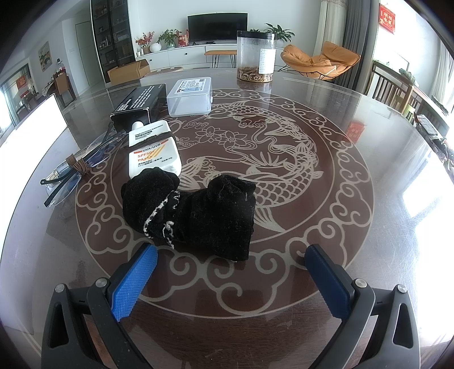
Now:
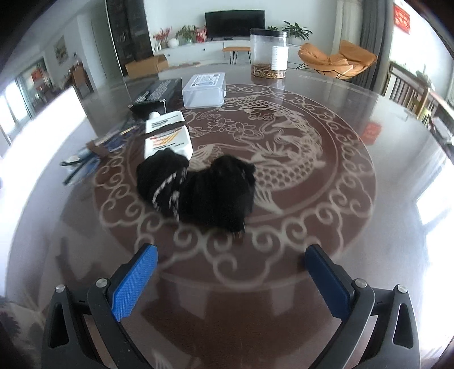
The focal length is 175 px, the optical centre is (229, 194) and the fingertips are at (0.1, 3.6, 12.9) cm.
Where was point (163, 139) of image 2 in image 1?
[148, 152]
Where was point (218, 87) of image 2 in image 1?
[205, 93]
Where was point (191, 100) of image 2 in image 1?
[176, 108]
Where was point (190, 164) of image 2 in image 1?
[180, 181]
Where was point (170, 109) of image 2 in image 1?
[154, 118]
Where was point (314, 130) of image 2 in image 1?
[308, 137]
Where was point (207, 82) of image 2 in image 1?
[193, 87]
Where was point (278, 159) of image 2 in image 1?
[274, 171]
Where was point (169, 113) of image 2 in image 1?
[154, 123]
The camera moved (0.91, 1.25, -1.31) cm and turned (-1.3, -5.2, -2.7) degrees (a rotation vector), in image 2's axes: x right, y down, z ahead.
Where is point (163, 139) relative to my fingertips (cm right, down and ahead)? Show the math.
In image 1: (148, 152)
Lens distortion: too large to triangulate
Depth by eye ≈ 17.4 cm
Right of the camera ≈ -7.2 cm
Down from the camera ≈ -6.1 cm
Offset = (right, down, depth) - fingertips = (-7.2, -6.1, 17.4) - (0.1, 3.6, 12.9) = (-7.3, -9.7, 4.5) cm
Between the fingers? no
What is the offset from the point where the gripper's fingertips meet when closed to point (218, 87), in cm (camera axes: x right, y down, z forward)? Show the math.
In image 1: (205, 93)
Lens distortion: too large to triangulate
Depth by eye ≈ 21.5 cm
Right of the camera ≈ -1.6 cm
Down from the camera ≈ -15.2 cm
Offset = (right, down, depth) - fingertips = (-1.6, -15.2, 21.5) - (0.1, 3.6, 12.9) = (-1.7, -18.8, 8.6) cm
Between the fingers? no
